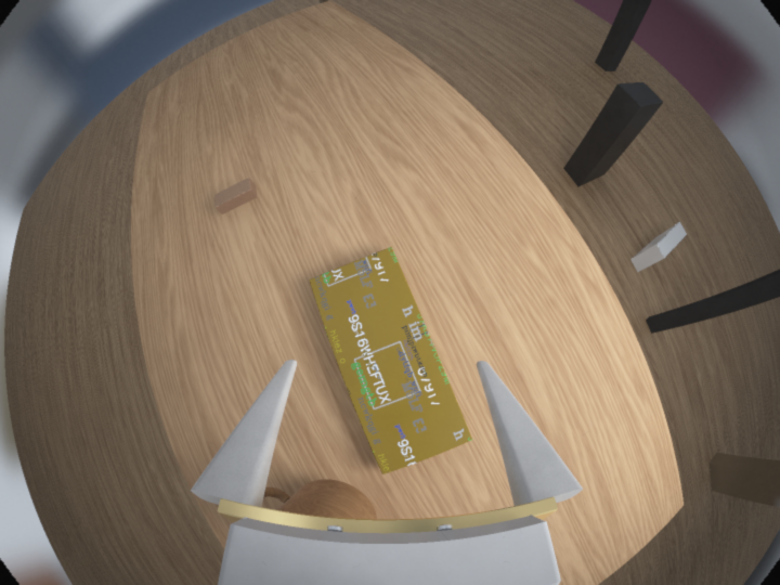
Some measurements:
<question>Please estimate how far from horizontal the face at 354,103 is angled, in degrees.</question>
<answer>0°.</answer>
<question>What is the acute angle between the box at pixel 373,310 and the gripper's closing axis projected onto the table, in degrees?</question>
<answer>68°.</answer>
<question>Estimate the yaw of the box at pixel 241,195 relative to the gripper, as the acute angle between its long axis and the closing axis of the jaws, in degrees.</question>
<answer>20°.</answer>
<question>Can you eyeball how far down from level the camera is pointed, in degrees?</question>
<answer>75°.</answer>
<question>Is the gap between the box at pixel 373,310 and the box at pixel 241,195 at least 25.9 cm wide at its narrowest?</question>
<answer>No.</answer>
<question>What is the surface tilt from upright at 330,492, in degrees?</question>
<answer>1°.</answer>
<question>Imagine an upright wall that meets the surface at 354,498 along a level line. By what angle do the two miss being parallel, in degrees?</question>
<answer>1°.</answer>
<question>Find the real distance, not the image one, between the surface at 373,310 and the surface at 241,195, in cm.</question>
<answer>21.5 cm.</answer>
